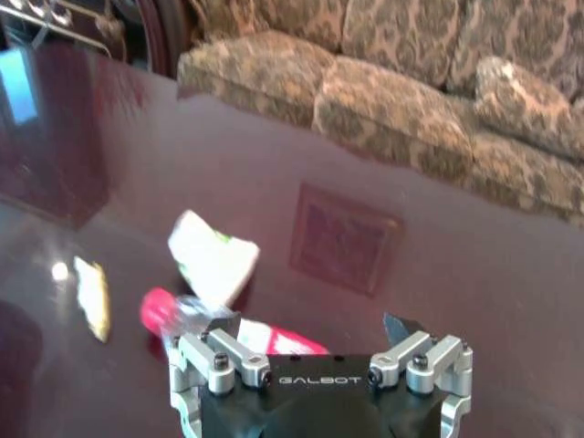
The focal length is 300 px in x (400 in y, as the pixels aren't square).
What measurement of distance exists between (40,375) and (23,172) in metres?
0.271

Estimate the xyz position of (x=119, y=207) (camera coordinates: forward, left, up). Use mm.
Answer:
(405, 243, 16)

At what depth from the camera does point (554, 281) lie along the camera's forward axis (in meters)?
0.498

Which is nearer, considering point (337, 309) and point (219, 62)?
point (337, 309)

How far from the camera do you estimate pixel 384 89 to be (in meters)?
1.113

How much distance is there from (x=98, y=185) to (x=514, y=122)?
126.1cm

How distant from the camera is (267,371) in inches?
5.09

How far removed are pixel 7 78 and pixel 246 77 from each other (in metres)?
0.636

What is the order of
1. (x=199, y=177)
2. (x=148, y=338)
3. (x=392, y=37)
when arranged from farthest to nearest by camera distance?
1. (x=392, y=37)
2. (x=199, y=177)
3. (x=148, y=338)

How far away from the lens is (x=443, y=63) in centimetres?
138.5

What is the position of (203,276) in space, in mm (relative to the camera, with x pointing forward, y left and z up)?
(323, 101, -44)

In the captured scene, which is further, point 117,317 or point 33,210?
point 33,210

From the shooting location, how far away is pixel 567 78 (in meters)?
1.290

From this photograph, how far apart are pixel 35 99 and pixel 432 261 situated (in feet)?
2.404

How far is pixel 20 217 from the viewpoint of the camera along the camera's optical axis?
0.359 meters

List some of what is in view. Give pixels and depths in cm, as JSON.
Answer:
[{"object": "pale scrap", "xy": [92, 296], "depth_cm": 27.9}, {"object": "tissue", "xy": [213, 260], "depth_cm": 33.9}, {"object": "red-labelled bottle", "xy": [257, 337], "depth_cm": 28.2}]

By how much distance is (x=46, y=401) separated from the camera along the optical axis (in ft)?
0.792

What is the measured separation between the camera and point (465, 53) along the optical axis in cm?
135.5
